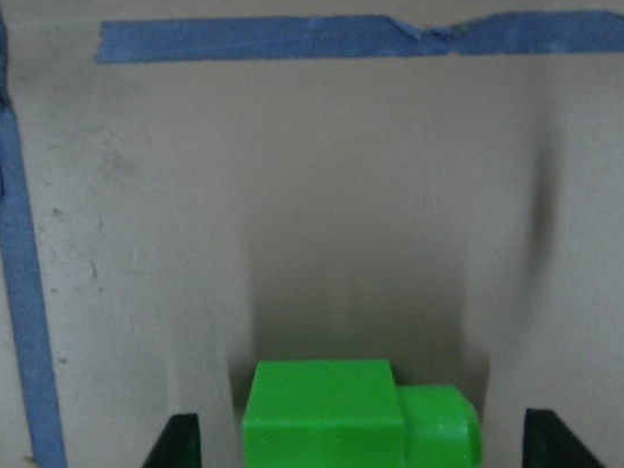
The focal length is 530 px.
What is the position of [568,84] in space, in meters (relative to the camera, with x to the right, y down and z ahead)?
(0.065, -0.038, 0.134)

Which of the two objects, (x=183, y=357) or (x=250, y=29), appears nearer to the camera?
(x=250, y=29)

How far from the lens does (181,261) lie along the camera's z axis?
14.8 cm

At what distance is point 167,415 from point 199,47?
0.105 meters

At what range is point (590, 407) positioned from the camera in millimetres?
155

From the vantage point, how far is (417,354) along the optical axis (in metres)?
0.152

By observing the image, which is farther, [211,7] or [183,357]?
[183,357]

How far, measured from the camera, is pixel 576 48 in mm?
132

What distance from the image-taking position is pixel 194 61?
0.135 metres

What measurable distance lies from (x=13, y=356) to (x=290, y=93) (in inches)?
4.35

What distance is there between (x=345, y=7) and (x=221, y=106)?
40 mm

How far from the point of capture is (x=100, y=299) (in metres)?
0.151

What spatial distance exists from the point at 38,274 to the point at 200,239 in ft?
0.155

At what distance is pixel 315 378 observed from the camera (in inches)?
5.62

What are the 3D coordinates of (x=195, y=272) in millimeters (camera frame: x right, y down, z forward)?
(-32, 11, 148)

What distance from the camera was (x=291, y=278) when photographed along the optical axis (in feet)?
0.486

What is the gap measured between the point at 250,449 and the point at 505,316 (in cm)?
7.8

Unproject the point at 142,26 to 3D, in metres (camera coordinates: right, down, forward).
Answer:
(-0.042, -0.052, 0.134)

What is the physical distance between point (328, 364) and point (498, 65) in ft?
0.299

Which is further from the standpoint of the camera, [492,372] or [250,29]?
[492,372]

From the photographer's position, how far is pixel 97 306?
0.152m
